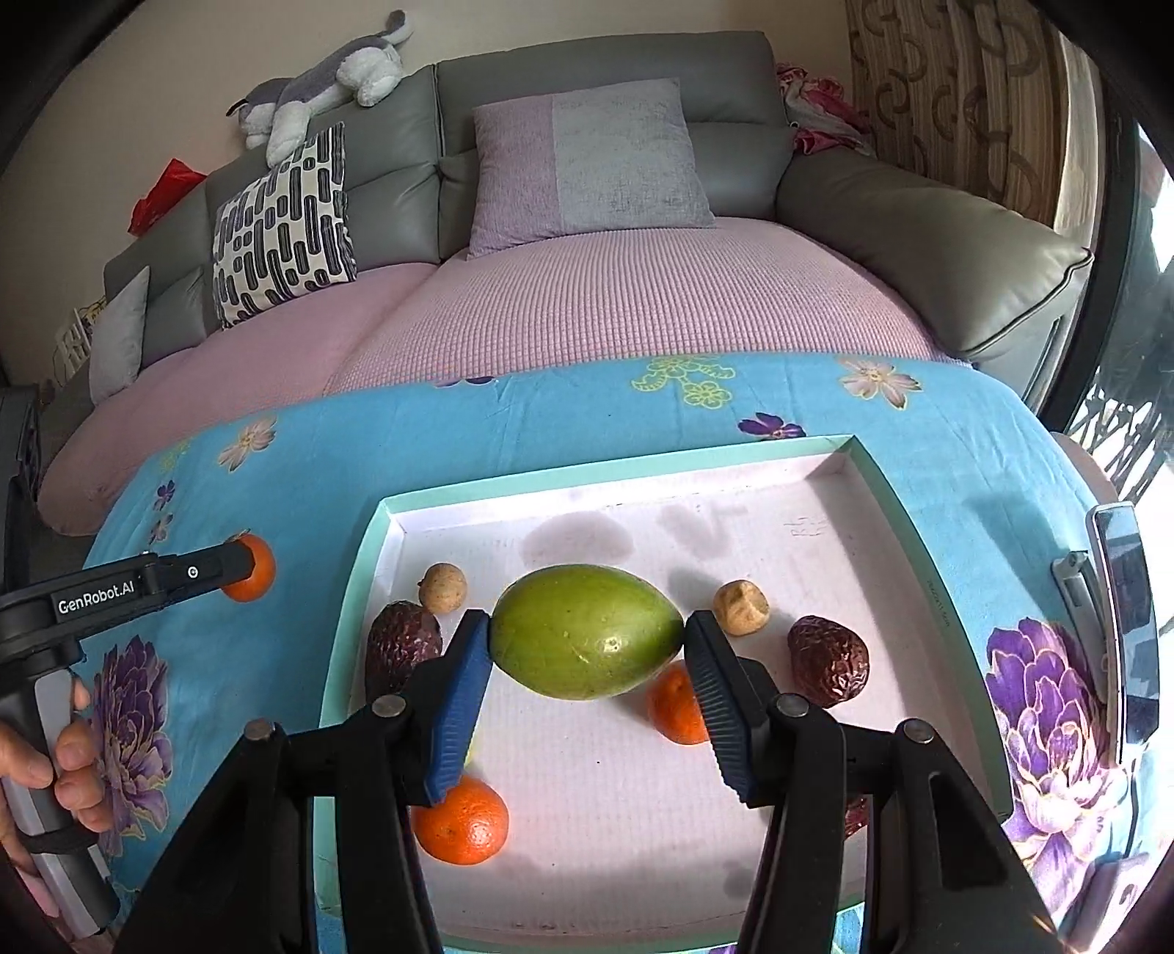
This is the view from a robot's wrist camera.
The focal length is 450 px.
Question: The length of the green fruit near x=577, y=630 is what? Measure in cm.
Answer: 5.2

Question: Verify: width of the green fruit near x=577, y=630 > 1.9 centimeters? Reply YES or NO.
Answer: YES

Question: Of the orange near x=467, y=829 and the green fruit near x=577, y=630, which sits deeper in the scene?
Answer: orange

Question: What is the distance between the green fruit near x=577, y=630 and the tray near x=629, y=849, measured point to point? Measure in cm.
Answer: 11.6

